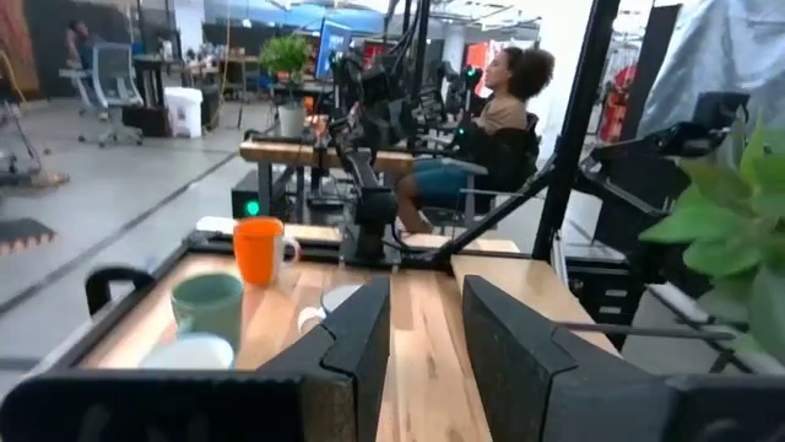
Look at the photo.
fingertip-to-white mug located at (200, 350) distance ... 14.8 inches
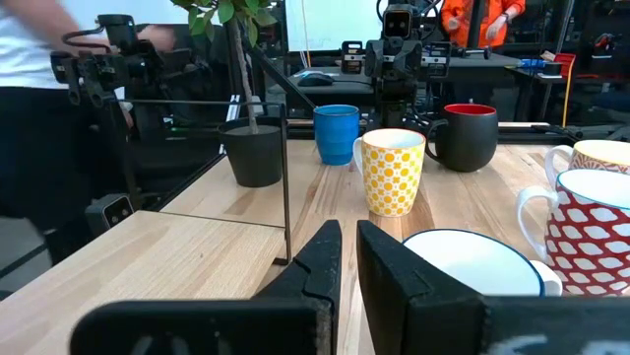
fingertip-to-red-and-white patterned mug located at (585, 249) distance ... 11.3 inches
